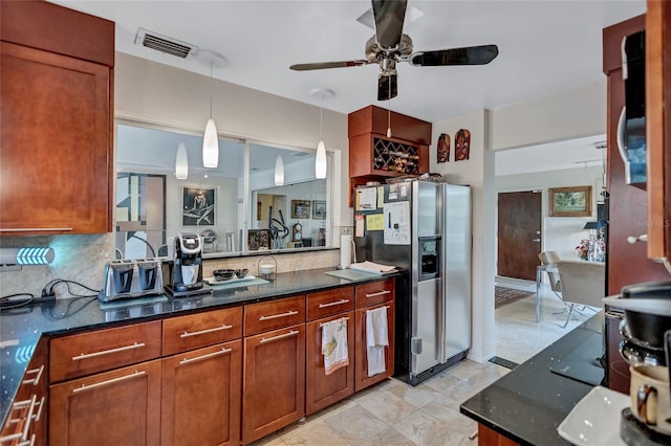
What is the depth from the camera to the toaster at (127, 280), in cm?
186.3
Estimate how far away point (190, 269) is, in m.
1.99
